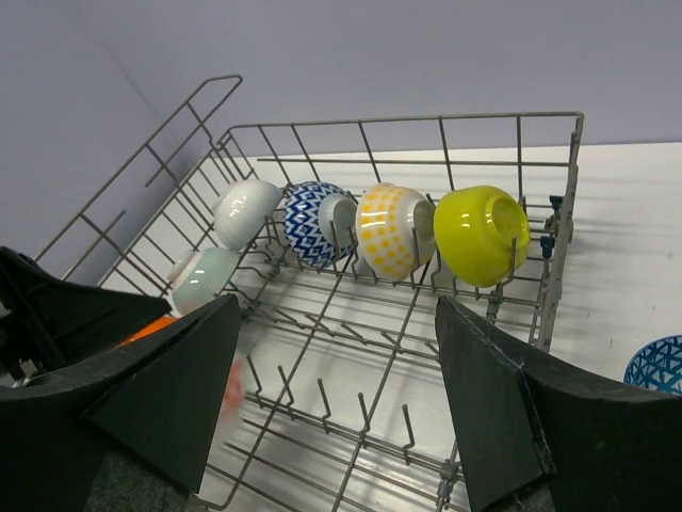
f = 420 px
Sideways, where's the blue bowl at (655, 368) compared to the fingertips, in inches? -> 10.7 in to the right
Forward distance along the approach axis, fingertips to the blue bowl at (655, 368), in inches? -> ~3.0 in
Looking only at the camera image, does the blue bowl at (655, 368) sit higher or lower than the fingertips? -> lower
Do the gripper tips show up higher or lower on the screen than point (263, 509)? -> higher
